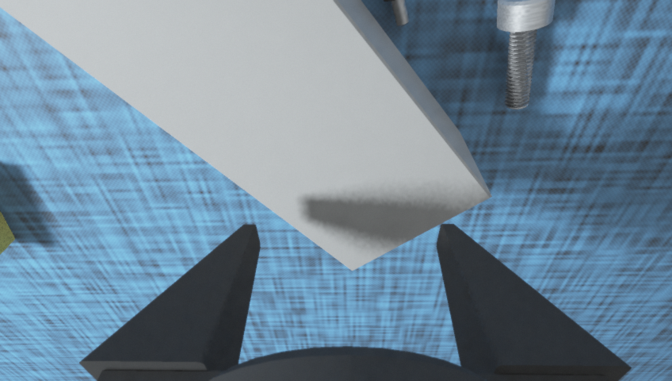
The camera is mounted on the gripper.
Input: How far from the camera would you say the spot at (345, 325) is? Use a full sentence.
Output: The camera sees the spot at (345, 325) at a depth of 294 millimeters.
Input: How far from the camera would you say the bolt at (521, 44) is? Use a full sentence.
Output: The camera sees the bolt at (521, 44) at a depth of 138 millimeters.
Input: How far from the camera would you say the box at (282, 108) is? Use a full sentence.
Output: The camera sees the box at (282, 108) at a depth of 115 millimeters.
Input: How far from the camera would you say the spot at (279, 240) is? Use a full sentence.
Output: The camera sees the spot at (279, 240) at a depth of 230 millimeters.
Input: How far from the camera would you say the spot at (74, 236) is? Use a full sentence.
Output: The camera sees the spot at (74, 236) at a depth of 230 millimeters.
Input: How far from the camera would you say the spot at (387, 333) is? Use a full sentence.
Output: The camera sees the spot at (387, 333) at a depth of 302 millimeters.
